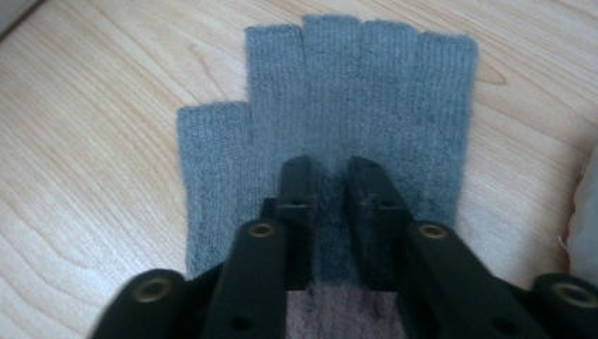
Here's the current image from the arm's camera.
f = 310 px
(1) Depth to the surface at (x=392, y=187), please. [metres] Roughly is fine.
Solution: 0.08 m
(2) Which one is deeper in the image, the surface at (x=519, y=117) or the surface at (x=381, y=95)?
Solution: the surface at (x=519, y=117)
(3) Assess if the grey glove seen at (x=353, y=106) is at a larger distance from the camera than the surface at (x=564, y=72). Answer yes or no.
Solution: no
(4) For this image, determine the depth of the surface at (x=412, y=246). [metres] Roughly is fine.
Solution: 0.07 m
(5) Depth of the surface at (x=404, y=71) from the viewer? [metres] Roughly is fine.
Solution: 0.10 m
